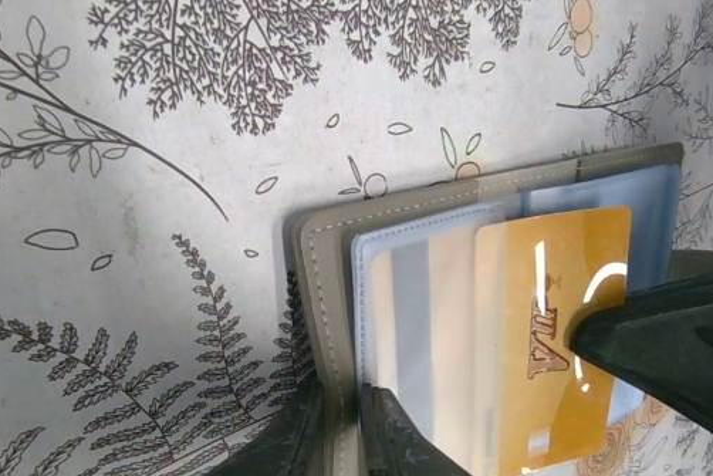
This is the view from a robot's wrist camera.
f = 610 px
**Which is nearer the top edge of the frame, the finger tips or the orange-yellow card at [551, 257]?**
The orange-yellow card at [551, 257] is nearer the top of the frame than the finger tips.

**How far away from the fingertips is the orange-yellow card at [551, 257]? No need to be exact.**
I estimate 3 inches.

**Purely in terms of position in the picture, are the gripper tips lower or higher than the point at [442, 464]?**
The gripper tips are higher in the picture.

